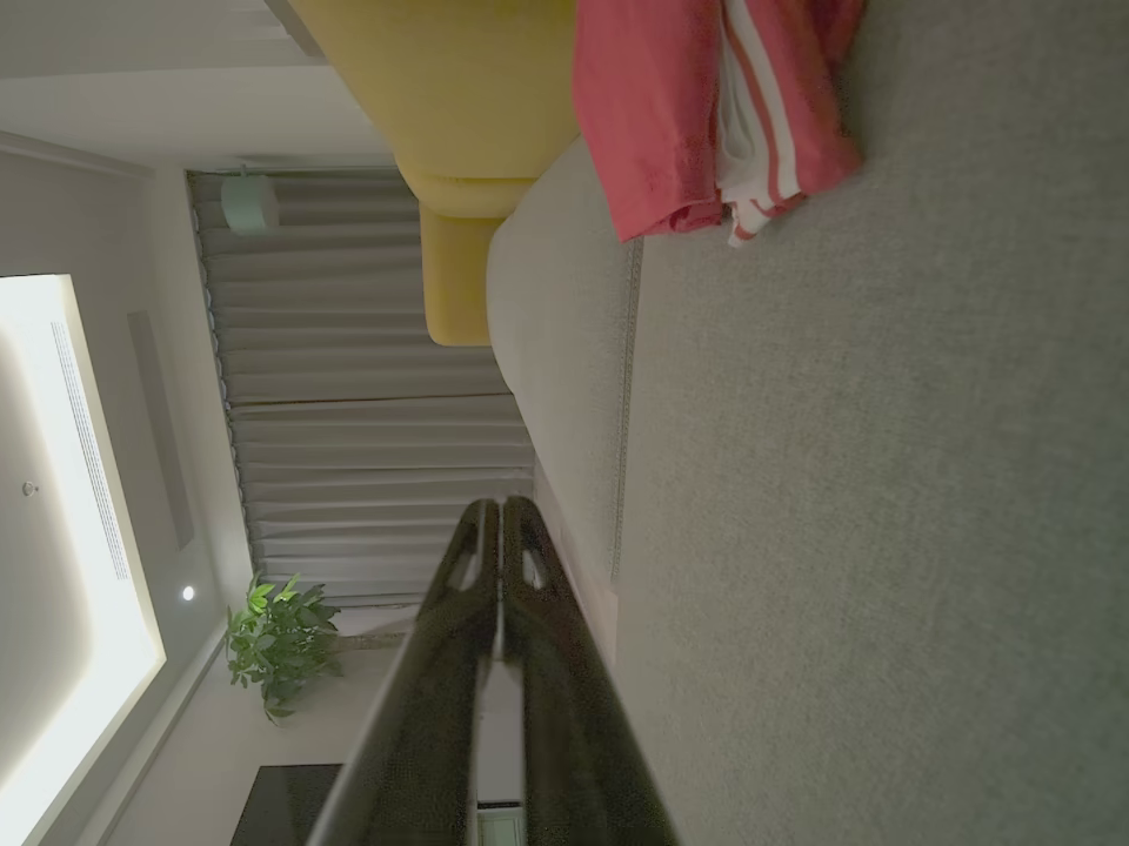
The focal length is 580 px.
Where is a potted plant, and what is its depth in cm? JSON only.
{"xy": [282, 632], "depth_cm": 322.8}
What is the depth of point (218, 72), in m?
1.507
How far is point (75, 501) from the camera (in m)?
2.413
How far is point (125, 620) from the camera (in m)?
2.699
